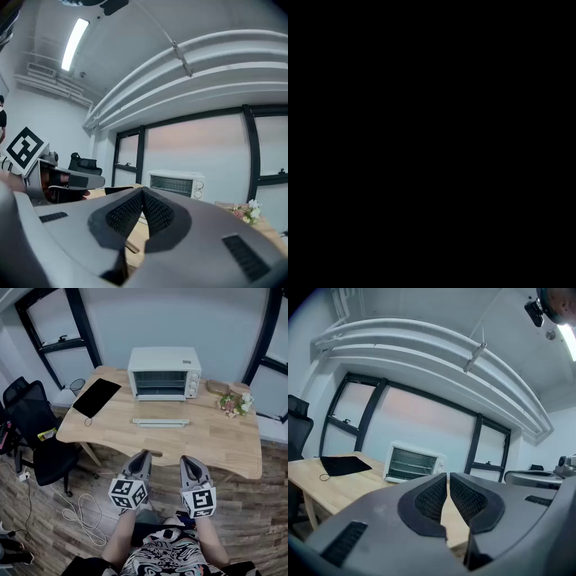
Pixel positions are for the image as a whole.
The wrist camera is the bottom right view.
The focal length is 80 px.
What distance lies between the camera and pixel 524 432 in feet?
3.640

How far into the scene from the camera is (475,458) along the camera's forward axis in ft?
4.078

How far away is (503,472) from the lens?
4.050 ft

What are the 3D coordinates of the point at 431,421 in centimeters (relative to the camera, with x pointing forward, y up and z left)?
(126.2, 15.4, 1.4)

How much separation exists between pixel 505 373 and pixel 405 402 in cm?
136.2

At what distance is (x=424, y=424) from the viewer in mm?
1247

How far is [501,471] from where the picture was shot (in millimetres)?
1256

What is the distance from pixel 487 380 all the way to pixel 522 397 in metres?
0.633

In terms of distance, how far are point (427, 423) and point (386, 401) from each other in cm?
71.1

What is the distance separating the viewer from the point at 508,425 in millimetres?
1246

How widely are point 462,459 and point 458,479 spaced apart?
51.38 inches

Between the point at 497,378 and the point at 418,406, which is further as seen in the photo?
the point at 418,406

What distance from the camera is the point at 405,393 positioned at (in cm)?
125.3

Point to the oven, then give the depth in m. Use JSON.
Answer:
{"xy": [413, 462], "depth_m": 0.793}

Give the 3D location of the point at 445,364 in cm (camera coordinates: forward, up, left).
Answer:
(86.1, 82.3, -13.1)

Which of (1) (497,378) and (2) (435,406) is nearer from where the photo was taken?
(1) (497,378)

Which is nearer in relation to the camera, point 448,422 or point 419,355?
point 419,355

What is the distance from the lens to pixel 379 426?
3.814 ft
